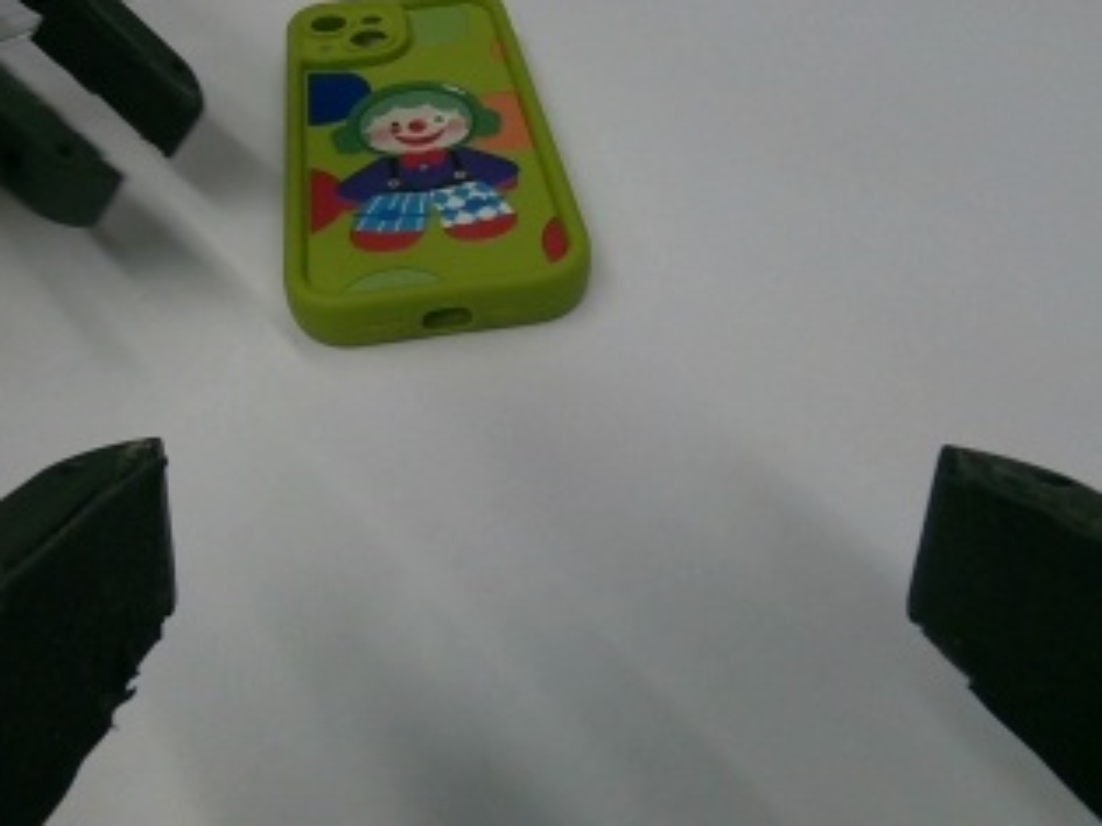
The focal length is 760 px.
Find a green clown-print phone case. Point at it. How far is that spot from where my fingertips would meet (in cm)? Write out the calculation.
Where the fingertips would meet: pixel (525, 450), depth ≈ 11.2 cm
Green clown-print phone case: pixel (435, 239), depth ≈ 19.1 cm
Forward = object depth - fingertip depth = 19.1 - 11.2 = 7.9 cm
Right of the fingertips ≈ -1.6 cm
Down from the fingertips ≈ -4.8 cm
Distance = √(forward² + right² + down²) = √(7.9² + (-1.6)² + (-4.8)²) = 9.4 cm
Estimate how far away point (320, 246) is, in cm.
19.2
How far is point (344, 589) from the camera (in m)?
0.149
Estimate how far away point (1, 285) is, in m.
0.206
